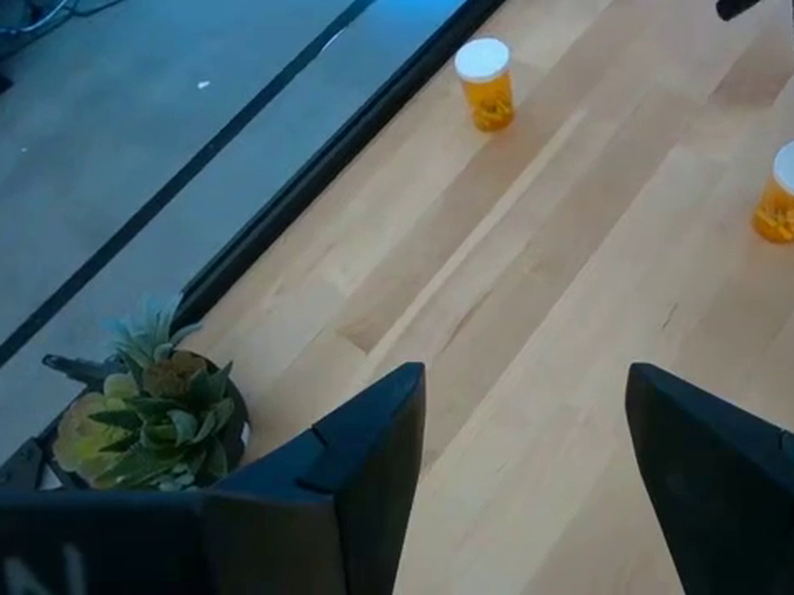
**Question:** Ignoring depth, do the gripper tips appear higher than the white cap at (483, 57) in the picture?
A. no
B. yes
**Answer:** A

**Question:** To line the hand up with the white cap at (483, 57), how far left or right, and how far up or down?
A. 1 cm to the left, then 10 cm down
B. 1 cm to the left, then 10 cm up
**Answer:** B

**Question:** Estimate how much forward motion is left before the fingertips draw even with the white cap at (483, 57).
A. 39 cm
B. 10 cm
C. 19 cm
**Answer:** A

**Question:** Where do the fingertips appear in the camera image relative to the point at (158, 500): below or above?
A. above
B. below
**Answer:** A

